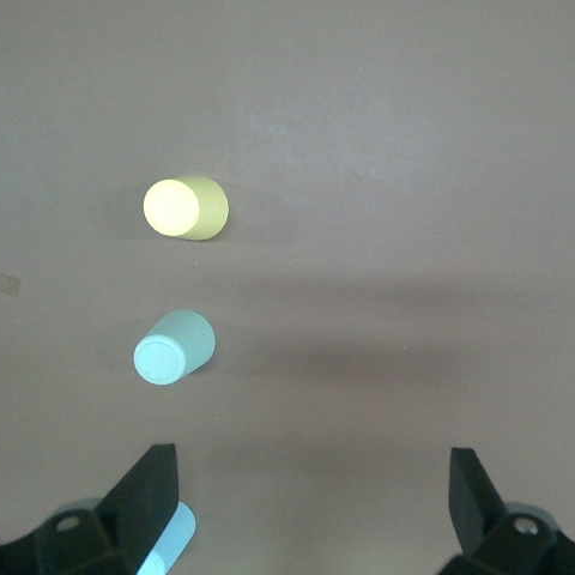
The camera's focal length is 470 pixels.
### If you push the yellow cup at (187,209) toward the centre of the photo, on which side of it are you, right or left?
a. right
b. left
b

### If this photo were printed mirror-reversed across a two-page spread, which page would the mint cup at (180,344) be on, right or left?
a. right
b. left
a

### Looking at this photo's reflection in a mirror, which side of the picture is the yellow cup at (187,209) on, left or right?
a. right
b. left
a

